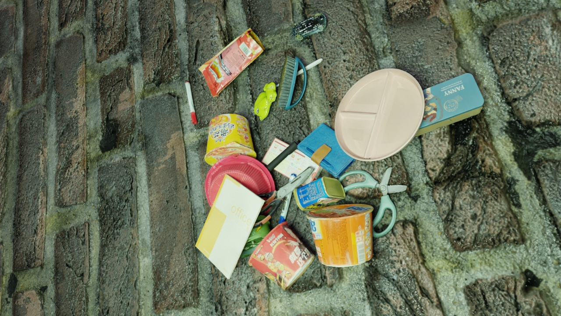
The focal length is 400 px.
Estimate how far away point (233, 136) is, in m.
1.040
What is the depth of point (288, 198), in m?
1.021
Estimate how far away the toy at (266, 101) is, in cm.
111.8
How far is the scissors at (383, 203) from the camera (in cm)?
96.1
